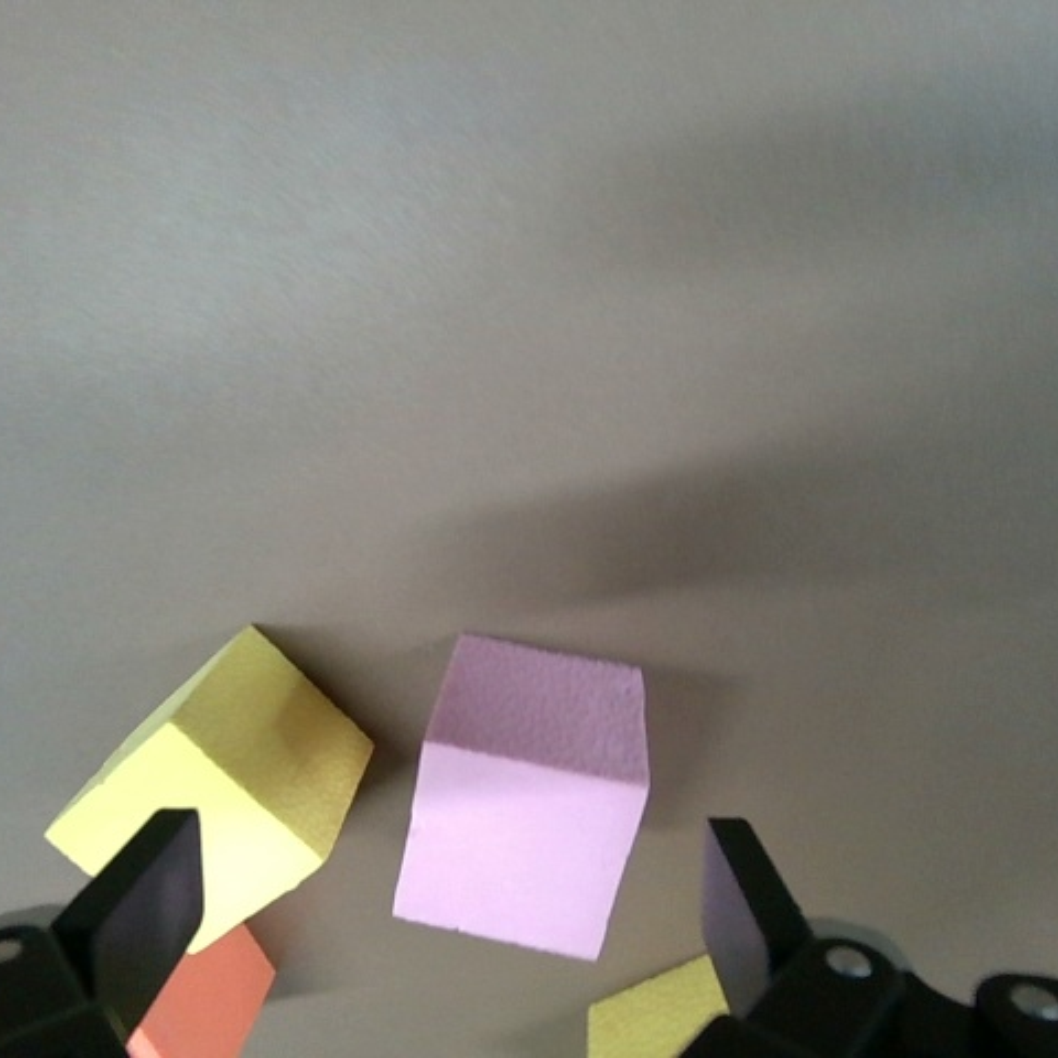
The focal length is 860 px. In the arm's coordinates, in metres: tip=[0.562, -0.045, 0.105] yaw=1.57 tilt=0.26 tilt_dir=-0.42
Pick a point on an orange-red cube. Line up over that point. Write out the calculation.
Orange-red cube: at (201, 1003)
Going straight down, the gripper lands at: (512, 620)
Gap right in the picture ≈ -0.108 m
Gap up in the picture ≈ -0.135 m
Picture right, in the arm's axes = (cos(yaw), sin(yaw)) = (cos(1.57), sin(1.57)) = (0.001, 1.000)
Picture up, in the arm's axes = (-sin(yaw), cos(yaw)) = (-1.000, 0.001)
Move = gap right × picture right + gap up × picture up = -0.108 × (0.001, 1.000) + (-0.135) × (-1.000, 0.001) = (0.135, -0.108) m
New position = tip + move = (0.562, -0.045) + (0.135, -0.108) = (0.697, -0.153) m
Length of the move = √(0.135² + (-0.108)²) = 0.173 m
Lined up to begin with (within 0.02 m)? 0.173 ≥ 0.02, so no
